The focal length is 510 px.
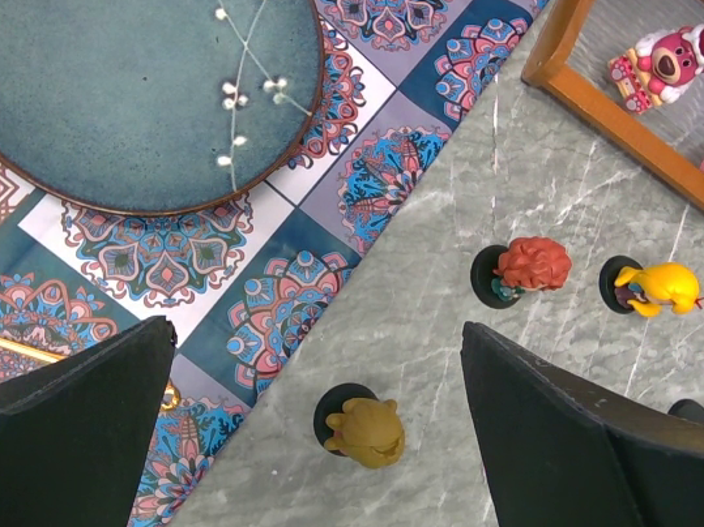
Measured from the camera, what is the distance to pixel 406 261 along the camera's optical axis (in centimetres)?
35.7

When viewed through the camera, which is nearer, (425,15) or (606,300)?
(425,15)

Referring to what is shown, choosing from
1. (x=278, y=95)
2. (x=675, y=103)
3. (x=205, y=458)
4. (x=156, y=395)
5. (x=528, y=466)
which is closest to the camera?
(x=528, y=466)

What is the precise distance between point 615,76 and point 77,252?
402 mm

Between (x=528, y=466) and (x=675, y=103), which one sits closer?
(x=528, y=466)

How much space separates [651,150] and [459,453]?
0.278 metres

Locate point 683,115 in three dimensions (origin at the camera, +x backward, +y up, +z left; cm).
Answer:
(-45.2, 12.9, -29.0)

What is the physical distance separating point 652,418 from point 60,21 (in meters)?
0.343

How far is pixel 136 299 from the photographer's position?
298 millimetres

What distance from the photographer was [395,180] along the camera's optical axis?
35.6cm

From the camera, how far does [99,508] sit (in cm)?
10.2

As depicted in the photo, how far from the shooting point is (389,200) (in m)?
0.353

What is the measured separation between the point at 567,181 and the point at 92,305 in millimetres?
352

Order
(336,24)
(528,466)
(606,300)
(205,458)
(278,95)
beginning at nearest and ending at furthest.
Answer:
(528,466) < (205,458) < (278,95) < (336,24) < (606,300)

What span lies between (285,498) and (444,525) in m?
0.114

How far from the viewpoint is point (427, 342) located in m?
0.356

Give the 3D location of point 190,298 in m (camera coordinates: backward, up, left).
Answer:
(-0.308, -0.021, 0.098)

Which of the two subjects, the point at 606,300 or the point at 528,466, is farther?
the point at 606,300

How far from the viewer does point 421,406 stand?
13.79 inches

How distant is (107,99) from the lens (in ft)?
0.967

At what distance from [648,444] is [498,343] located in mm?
58

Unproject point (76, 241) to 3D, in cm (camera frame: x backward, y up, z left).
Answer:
(-29.1, 1.3, 16.0)

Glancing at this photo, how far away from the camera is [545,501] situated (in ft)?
0.291
